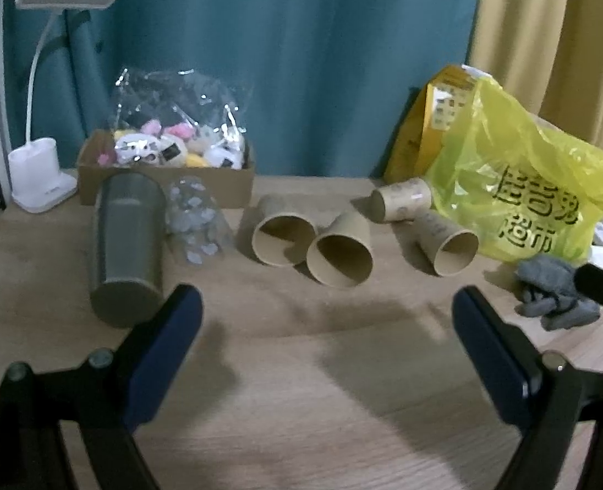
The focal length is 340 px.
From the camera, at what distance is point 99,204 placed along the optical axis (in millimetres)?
305

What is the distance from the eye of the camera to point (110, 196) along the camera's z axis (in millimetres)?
320

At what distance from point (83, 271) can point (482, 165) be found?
520 millimetres

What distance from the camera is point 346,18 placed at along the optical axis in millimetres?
409

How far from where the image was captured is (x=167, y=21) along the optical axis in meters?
0.357

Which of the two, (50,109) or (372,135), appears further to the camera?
(372,135)

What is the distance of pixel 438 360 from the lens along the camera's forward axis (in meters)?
0.314

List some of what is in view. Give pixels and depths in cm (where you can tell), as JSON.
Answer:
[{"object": "wooden table", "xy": [305, 416], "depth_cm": 25.4}, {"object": "clear patterned cup", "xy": [195, 219]}, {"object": "grey metal tumbler", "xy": [127, 241], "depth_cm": 29.3}, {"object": "yellow bag", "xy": [519, 173], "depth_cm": 39.5}, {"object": "white desk lamp", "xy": [46, 174], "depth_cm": 39.5}]

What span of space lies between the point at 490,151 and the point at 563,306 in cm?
23.2

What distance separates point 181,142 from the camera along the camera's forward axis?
16.91 inches

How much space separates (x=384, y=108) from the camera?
1.666 feet

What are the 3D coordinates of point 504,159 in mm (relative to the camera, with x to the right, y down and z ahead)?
(275, -110, 387)

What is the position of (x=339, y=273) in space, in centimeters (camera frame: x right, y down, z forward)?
(4.5, 3.4, 39.8)

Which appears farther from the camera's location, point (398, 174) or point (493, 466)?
point (398, 174)

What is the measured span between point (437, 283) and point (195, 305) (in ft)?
1.215

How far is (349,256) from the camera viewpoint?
40.8cm

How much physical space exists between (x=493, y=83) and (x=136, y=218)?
47.0 centimetres

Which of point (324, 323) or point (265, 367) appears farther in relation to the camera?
point (324, 323)
